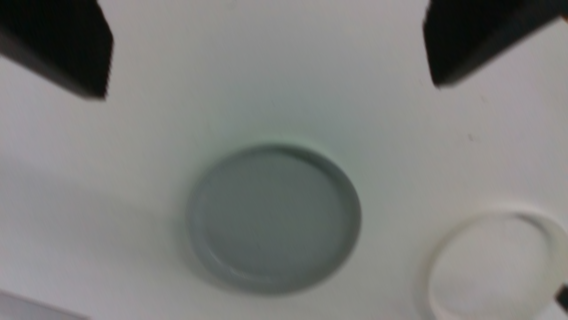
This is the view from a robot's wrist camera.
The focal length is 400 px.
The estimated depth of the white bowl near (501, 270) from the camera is fifty centimetres.
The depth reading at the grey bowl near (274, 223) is forty-five centimetres.
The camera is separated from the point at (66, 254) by forty-five centimetres.
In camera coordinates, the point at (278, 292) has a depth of forty-seven centimetres.
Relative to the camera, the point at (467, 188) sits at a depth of forty-six centimetres.
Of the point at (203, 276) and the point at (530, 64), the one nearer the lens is the point at (530, 64).
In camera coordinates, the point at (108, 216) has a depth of forty-three centimetres.
